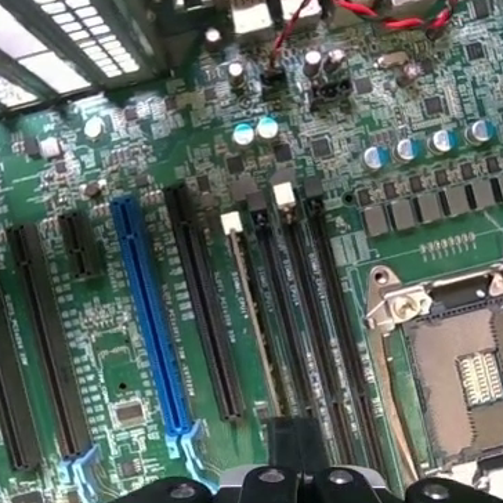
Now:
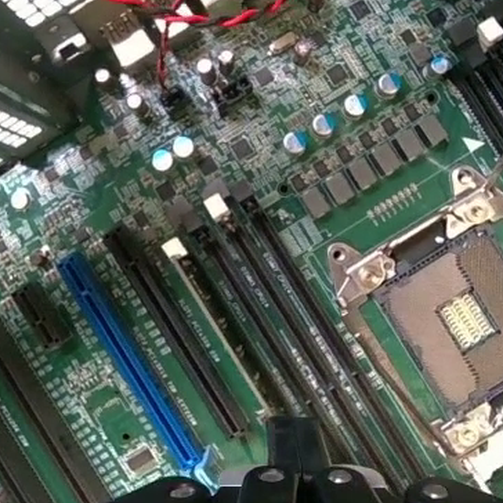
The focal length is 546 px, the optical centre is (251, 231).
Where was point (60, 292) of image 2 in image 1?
[103, 228]
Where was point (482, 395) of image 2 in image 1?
[475, 454]
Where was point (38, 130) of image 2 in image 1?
[135, 67]
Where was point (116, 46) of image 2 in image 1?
[237, 12]
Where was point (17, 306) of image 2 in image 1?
[59, 228]
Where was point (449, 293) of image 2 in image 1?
[474, 347]
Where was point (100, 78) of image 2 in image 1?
[210, 36]
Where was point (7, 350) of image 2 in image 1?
[38, 268]
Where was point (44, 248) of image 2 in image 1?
[102, 181]
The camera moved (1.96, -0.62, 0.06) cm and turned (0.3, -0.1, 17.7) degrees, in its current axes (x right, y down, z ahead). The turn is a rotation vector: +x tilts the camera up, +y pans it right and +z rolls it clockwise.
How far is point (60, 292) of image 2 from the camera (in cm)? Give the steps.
Same point in image 1: (103, 228)
Lens distortion: small
Without the rotation = (103, 228) rotated by (-0.3, 0.1, -17.7) degrees = (111, 276)
Disparity in x = 111 - 60 = 51 px
Pixels from centre = 111 - 251 = -140 px
Depth = (focal length · move right - pixels from centre · move ahead) / disparity = (546 · 1.96 - (-140) · 0.06) / 51 = (1070.16 - (-8.4)) / 51 = 1078.56 / 51 = 21.1 cm
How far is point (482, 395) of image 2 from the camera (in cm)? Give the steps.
Same point in image 1: (475, 454)
Lens distortion: small
Without the rotation = (475, 454) rotated by (-0.3, 0.1, -17.7) degrees = (534, 378)
Disparity in x = 534 - 482 = 52 px
Pixels from centre = 534 - 251 = 283 px
Depth = (focal length · move right - pixels from centre · move ahead) / disparity = (546 · 1.96 - 283 · 0.06) / 52 = (1070.16 - 16.98) / 52 = 1053.18 / 52 = 20.3 cm
